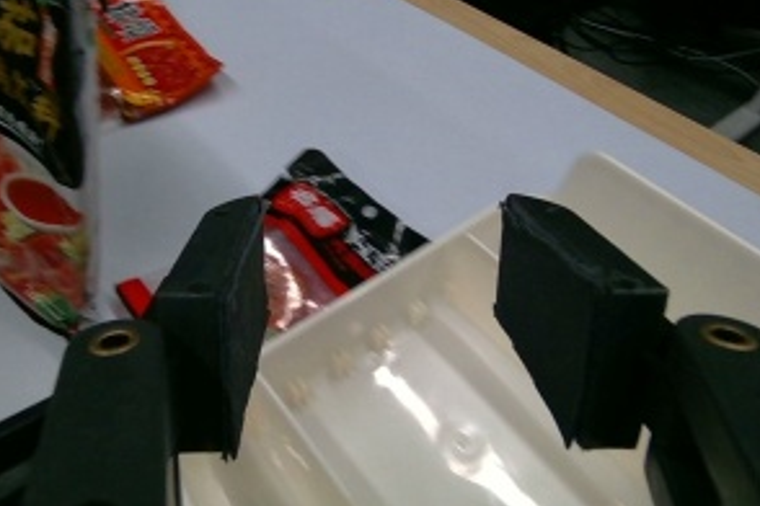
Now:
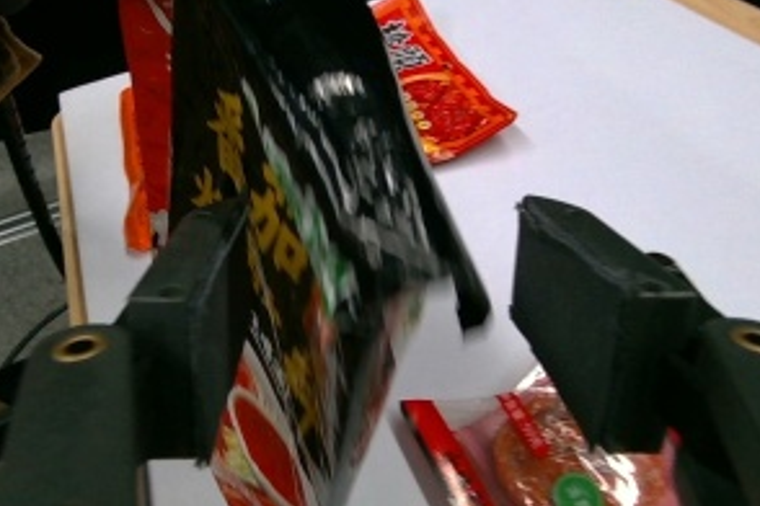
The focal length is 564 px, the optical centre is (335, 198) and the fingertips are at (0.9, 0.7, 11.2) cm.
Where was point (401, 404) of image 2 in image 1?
[116, 287]
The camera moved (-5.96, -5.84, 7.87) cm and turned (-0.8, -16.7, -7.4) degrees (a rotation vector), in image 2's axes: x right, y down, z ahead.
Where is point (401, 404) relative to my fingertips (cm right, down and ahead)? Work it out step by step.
Same point in image 1: (116, 287)
Lens distortion: small
Corrected for the turn = (116, 287) rotated by (0.8, 16.7, 7.4) degrees = (282, 256)
Disparity in y = 256 − 404 = -148 px
Pixels from centre = 256 − 198 = 58 px
Depth = (focal length × move down − pixels from centre × move ahead) ÷ disparity = (564 × (-5.84) − 58 × 7.87) ÷ (-148) = (-3293.76 − 456.46) ÷ (-148) = -3750.22 ÷ (-148) = 25.3 cm
Right of the camera = (x − centre x) × depth ÷ focal length = (401 − 335) × 25.3 ÷ 564 = 3.0 cm
Down from the camera = (y − centre y) × depth ÷ focal length = (404 − 198) × 25.3 ÷ 564 = 9.2 cm
From the fingertips = (right, down, depth) − fingertips = (3.0, 9.2, 25.3) − (0.9, 0.7, 11.2) = (2.1, 8.5, 14.1) cm
Would closing now pinch that exact spot? no
